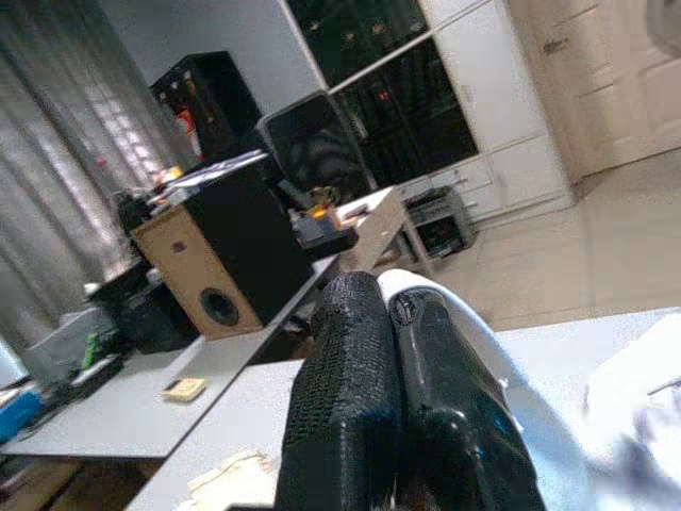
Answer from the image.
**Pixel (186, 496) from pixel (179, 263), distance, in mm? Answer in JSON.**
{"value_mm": 583}

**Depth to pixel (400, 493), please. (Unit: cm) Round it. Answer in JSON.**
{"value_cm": 6}

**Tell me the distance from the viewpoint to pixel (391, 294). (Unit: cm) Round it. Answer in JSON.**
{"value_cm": 8}

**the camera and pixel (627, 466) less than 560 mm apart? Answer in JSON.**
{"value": true}

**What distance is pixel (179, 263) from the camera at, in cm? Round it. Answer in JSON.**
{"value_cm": 106}

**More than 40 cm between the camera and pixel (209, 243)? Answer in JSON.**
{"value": true}

